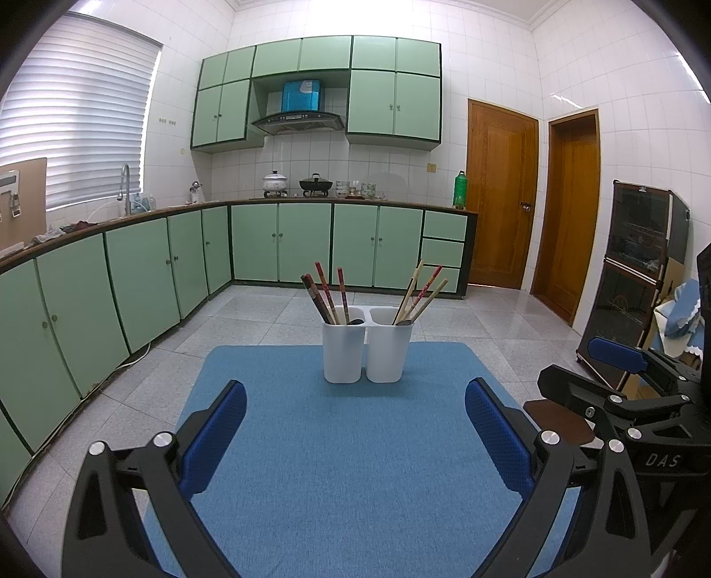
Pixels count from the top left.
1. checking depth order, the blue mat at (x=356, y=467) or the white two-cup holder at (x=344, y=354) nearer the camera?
the blue mat
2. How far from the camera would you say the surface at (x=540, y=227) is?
2.39 metres
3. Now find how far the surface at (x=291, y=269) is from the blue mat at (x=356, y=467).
2.13 metres
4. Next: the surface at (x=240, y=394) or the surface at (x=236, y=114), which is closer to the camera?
the surface at (x=240, y=394)
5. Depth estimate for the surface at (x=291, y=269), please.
2.30 metres
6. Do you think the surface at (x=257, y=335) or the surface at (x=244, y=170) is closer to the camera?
the surface at (x=257, y=335)
